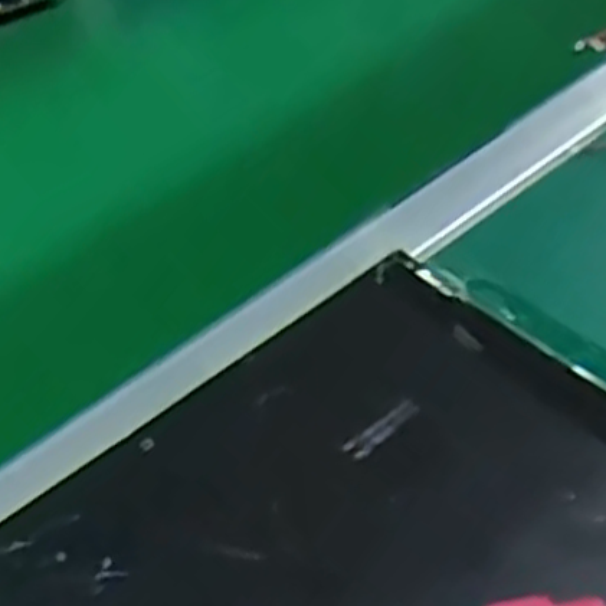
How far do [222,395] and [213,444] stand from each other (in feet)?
0.097

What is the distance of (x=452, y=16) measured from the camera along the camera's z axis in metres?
1.432

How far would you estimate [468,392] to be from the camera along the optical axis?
56.3 centimetres

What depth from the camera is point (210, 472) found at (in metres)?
0.529

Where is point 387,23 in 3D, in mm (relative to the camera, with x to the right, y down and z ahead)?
(110, -367, 1444)

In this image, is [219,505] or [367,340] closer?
[219,505]

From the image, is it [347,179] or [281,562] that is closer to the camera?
[281,562]

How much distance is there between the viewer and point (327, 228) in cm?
160.9

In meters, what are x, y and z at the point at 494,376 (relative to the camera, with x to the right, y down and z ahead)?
(0.102, 0.040, 0.575)

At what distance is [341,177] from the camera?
156.3cm

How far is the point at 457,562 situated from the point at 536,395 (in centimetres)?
11.5

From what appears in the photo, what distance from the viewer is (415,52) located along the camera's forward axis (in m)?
1.424

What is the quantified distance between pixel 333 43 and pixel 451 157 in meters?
0.235

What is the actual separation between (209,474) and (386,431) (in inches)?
3.71

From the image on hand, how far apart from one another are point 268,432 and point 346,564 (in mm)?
86

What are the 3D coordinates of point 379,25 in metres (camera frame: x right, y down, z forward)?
(0.099, -0.364, 1.439)

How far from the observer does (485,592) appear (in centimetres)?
48.2

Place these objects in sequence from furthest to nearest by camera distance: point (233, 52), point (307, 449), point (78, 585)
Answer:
point (233, 52) > point (307, 449) > point (78, 585)

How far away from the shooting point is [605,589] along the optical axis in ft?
1.573

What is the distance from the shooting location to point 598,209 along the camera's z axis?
0.670 meters

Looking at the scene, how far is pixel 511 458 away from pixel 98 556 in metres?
0.211

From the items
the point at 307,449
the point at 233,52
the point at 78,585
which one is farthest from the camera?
the point at 233,52

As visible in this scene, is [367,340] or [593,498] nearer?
[593,498]
